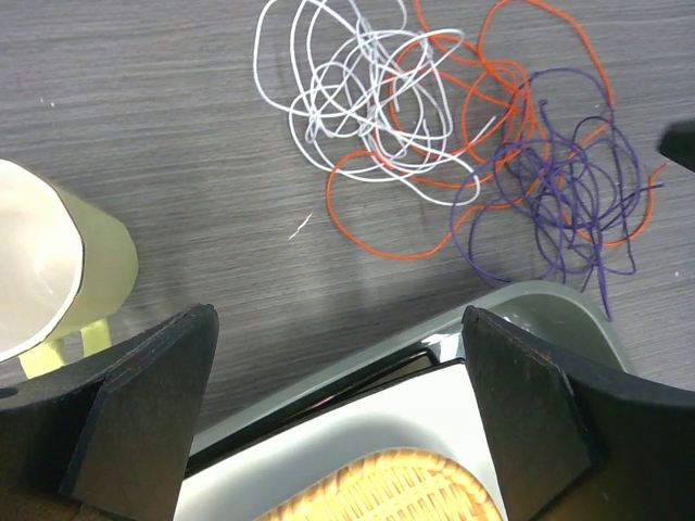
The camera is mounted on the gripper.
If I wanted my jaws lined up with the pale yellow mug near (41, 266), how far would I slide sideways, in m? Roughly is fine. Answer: 0.18 m to the left, more or less.
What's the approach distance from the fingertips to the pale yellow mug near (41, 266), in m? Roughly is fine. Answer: Roughly 0.08 m ahead of the tips.
